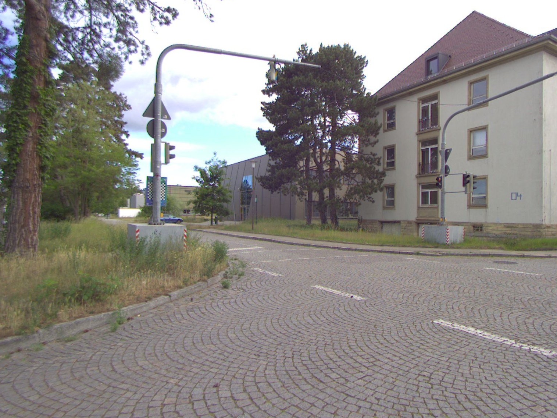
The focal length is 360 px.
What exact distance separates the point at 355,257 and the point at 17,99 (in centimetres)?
1027

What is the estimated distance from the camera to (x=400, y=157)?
32.2 m

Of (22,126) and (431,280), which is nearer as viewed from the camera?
(431,280)

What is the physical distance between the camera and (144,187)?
10905 millimetres

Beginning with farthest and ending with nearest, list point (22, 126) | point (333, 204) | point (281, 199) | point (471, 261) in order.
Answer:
point (281, 199) > point (333, 204) > point (471, 261) > point (22, 126)

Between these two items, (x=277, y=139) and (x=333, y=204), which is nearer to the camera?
(x=333, y=204)

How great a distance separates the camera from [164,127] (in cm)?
1117

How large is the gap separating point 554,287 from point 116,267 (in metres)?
8.86

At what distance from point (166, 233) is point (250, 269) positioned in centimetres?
266

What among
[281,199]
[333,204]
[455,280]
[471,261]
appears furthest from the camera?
[281,199]

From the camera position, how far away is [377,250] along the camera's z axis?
599 inches

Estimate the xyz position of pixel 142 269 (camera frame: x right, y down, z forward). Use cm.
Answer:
(-291, 126, 781)

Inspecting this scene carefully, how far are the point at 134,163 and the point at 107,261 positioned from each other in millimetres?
31698

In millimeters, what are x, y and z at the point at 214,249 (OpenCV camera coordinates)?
(-1745, 1059, 9907)

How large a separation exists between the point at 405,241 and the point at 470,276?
9.72 m

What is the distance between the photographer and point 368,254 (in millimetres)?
13066

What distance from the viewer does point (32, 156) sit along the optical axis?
8.73 meters

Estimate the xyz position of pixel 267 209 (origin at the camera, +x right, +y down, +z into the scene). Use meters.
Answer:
(-1.64, 0.07, 53.42)

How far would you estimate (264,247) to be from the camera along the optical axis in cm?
1519

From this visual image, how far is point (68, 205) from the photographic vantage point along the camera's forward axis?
38.3 metres

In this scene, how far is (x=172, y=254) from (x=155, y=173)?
117 inches

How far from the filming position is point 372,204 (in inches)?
1381

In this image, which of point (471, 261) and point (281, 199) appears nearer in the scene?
point (471, 261)
